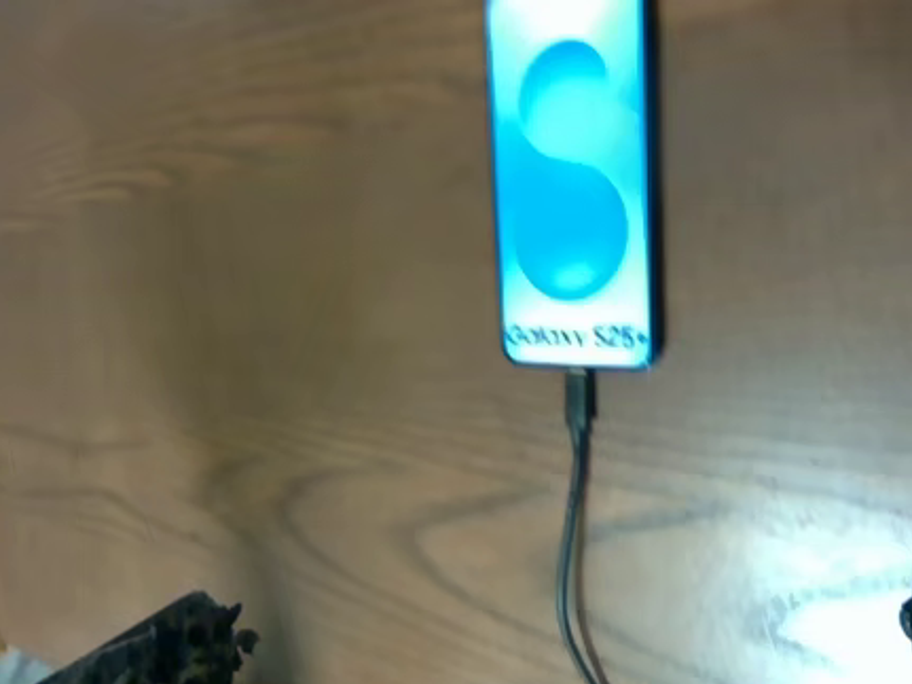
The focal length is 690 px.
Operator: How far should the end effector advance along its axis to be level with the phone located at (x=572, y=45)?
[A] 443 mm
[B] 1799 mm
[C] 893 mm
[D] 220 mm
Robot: D
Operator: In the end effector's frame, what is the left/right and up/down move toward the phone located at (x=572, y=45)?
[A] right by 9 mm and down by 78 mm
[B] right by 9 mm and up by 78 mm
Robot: B
